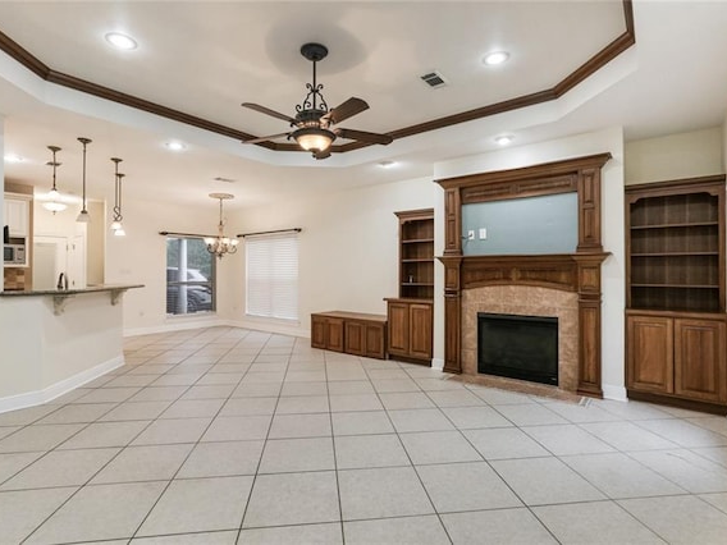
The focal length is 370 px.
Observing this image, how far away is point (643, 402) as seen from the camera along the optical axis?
3891 mm

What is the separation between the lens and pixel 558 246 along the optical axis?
434 centimetres

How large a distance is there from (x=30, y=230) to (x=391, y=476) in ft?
26.1

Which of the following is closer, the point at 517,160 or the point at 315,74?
the point at 315,74

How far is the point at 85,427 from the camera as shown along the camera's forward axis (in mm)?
3229

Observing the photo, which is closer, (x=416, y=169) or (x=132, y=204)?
(x=416, y=169)

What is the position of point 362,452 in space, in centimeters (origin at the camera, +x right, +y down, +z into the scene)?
(-1, 137, 280)

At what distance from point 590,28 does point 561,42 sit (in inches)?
8.6

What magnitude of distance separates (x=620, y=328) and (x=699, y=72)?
2.44 metres

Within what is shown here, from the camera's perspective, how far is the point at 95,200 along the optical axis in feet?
26.0

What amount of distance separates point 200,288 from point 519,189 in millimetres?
7927

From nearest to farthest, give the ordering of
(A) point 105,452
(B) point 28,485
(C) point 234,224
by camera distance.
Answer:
(B) point 28,485 → (A) point 105,452 → (C) point 234,224

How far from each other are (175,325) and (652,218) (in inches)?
361

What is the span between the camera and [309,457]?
2.73m

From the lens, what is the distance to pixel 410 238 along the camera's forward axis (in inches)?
241

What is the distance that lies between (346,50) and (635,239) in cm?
388

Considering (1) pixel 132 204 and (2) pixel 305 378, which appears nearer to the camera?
(2) pixel 305 378

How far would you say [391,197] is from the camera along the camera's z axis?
21.2 ft

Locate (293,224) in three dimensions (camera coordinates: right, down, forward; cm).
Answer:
(-151, -104, 799)

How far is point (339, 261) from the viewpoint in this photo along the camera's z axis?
7108 mm

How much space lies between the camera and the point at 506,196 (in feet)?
15.4

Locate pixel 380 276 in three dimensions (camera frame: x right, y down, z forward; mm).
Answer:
(303, 79, 6485)

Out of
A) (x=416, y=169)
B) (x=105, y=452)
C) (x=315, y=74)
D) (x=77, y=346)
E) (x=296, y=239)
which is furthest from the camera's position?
(x=296, y=239)
